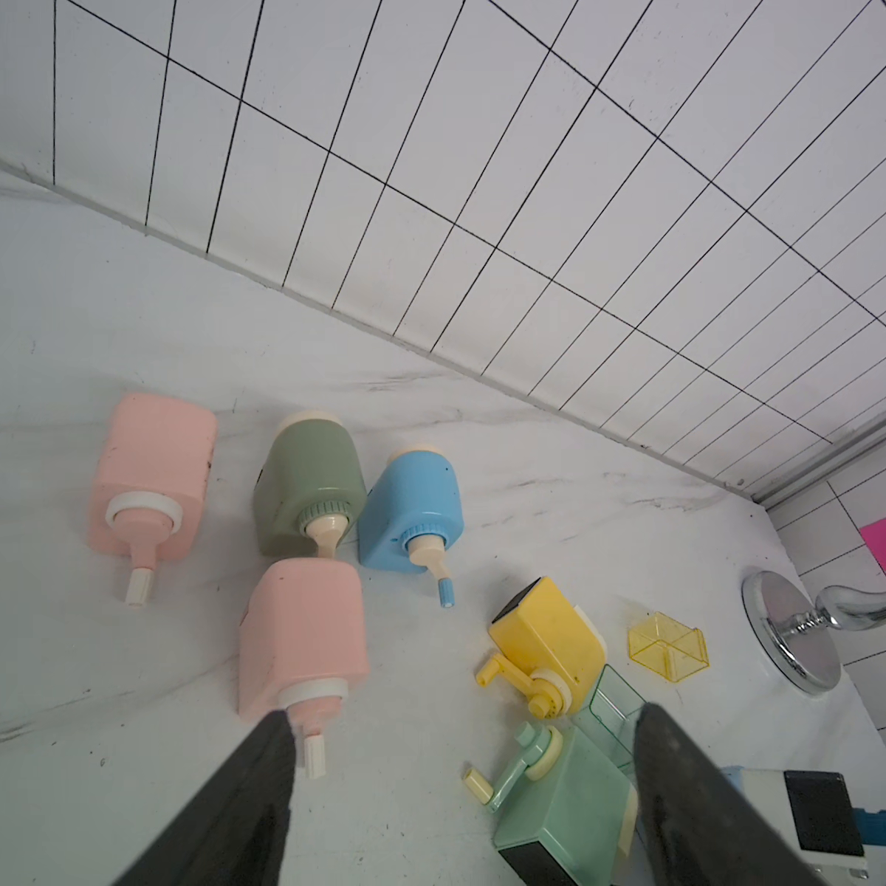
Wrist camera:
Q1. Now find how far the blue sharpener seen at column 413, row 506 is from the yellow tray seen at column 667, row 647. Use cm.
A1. As the crow flies, the yellow tray seen at column 667, row 647 to the blue sharpener seen at column 413, row 506 is 29.5 cm.

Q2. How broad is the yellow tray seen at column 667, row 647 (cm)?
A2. A gripper closing on the yellow tray seen at column 667, row 647 needs an opening of about 5.3 cm.

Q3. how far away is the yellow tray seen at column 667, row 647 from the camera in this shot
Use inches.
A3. The distance between the lens and the yellow tray seen at column 667, row 647 is 18.4 in.

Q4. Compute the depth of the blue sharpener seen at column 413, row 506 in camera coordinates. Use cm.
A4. The distance between the lens and the blue sharpener seen at column 413, row 506 is 34.0 cm.

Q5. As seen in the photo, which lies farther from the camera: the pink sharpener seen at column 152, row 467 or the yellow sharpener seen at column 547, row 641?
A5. Of the pink sharpener seen at column 152, row 467 and the yellow sharpener seen at column 547, row 641, the one sitting further away is the yellow sharpener.

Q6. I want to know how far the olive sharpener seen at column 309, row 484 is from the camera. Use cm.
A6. From where the picture was taken, the olive sharpener seen at column 309, row 484 is about 30.6 cm away.

